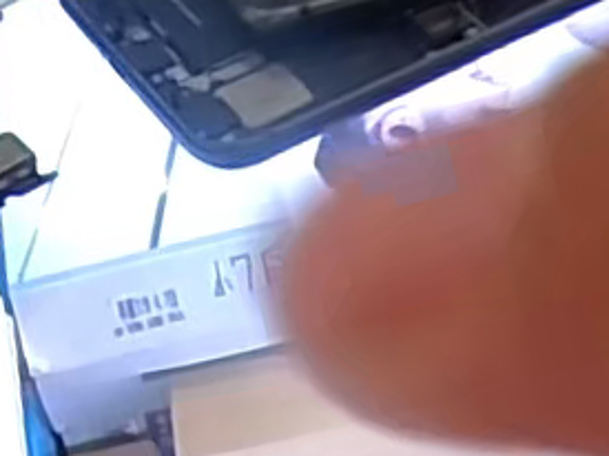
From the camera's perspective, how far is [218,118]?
232 millimetres

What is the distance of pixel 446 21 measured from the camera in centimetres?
24.7

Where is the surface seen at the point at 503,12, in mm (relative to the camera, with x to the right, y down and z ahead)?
(39, -42, 247)

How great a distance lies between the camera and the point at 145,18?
25.8 centimetres

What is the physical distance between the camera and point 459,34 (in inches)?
9.62

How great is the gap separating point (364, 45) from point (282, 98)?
0.022m

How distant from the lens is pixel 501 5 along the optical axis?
0.248 m

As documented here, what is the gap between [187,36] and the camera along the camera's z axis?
0.253 m

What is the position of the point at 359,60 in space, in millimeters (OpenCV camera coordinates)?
(11, -32, 241)

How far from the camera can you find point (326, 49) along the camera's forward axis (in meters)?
0.245

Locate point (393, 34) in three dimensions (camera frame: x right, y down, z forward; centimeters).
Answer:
(1.7, -3.8, 24.6)

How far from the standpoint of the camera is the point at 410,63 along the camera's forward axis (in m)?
0.240

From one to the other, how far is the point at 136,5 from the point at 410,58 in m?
0.060

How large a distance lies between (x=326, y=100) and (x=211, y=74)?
0.080 ft

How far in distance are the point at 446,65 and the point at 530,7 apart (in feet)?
0.074

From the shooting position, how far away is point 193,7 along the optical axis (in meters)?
0.260
